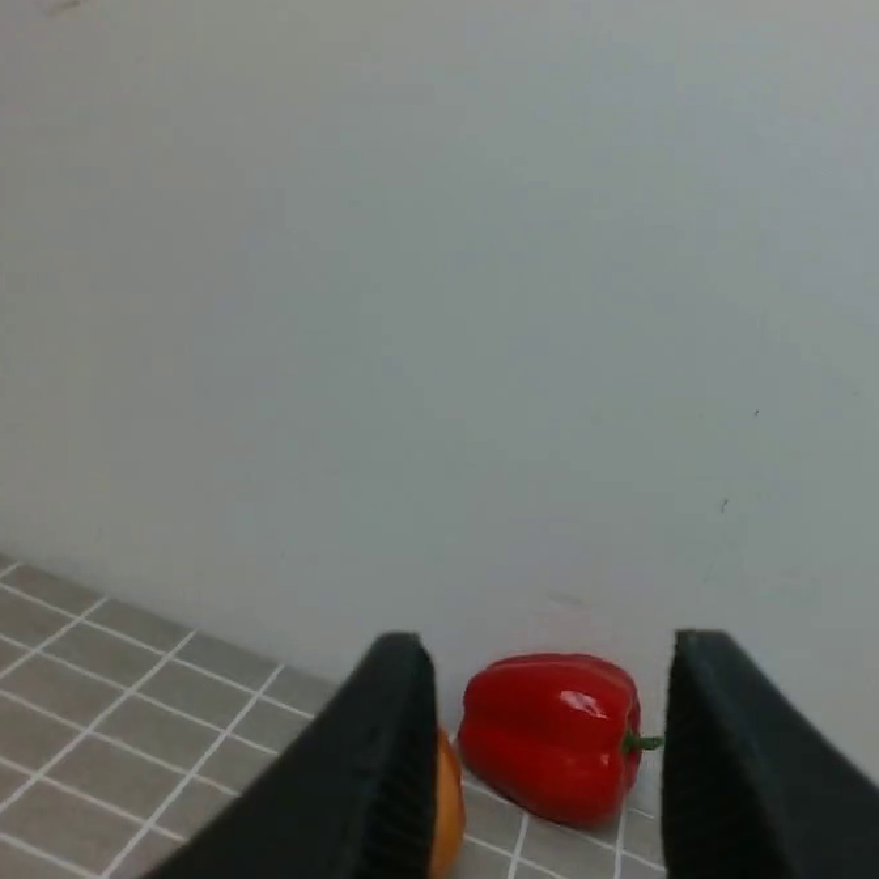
- the pepper seen at <547, 734> grip opening: 8.7 cm
- camera range to the pepper seen at <547, 734>: 52.3 cm
